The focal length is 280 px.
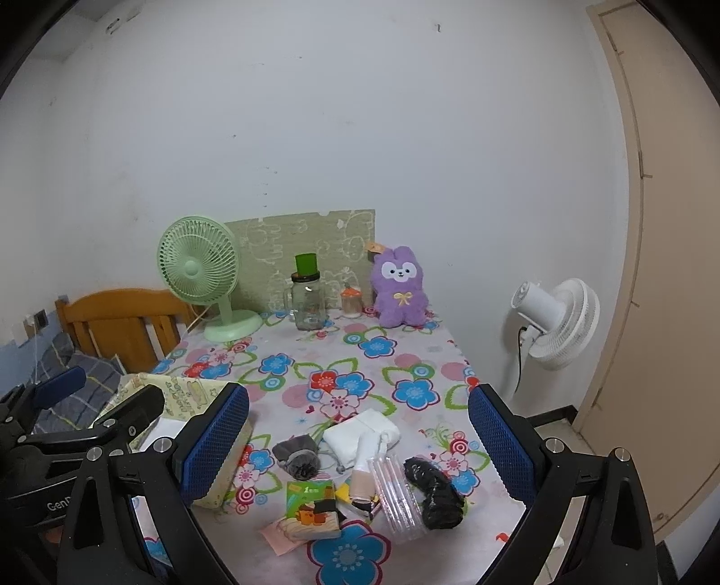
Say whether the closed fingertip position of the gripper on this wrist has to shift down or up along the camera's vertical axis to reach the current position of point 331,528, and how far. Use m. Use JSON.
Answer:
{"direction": "down", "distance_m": 0.178}

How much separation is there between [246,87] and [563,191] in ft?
3.429

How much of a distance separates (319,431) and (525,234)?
2.662 feet

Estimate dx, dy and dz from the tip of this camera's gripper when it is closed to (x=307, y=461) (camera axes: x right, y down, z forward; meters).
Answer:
(-0.061, 0.145, 0.161)

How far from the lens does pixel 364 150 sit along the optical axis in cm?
65.6

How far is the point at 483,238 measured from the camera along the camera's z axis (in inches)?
29.58

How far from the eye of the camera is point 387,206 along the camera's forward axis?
71.8 centimetres

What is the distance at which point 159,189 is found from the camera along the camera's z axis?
0.651 m

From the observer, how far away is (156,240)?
0.711 metres

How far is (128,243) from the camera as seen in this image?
0.702 meters

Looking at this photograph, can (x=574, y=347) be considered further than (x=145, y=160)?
No

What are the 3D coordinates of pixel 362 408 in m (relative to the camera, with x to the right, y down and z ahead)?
(0.008, 0.159, 0.422)

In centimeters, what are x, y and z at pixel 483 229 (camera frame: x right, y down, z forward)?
(37.5, -23.5, 74.1)

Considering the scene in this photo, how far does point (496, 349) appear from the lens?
0.897 m

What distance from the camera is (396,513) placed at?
221mm

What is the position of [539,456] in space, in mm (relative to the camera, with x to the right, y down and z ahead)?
(54, 44, 61)

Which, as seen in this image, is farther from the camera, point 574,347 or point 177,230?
point 574,347

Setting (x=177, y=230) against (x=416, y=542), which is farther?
(x=177, y=230)

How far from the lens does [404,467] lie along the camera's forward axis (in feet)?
1.001

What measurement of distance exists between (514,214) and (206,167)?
93.3cm

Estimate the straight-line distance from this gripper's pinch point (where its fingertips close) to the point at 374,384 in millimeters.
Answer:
363

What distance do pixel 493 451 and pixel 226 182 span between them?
0.834 m

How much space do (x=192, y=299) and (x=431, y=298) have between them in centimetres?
66.1

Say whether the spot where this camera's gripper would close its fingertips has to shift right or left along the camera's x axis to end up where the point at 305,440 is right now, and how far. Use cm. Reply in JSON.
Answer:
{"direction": "left", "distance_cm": 6.9}

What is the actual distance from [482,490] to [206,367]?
570mm

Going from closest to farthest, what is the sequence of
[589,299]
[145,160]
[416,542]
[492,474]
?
[416,542], [492,474], [589,299], [145,160]

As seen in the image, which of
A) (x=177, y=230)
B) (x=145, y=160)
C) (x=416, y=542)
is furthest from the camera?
(x=145, y=160)
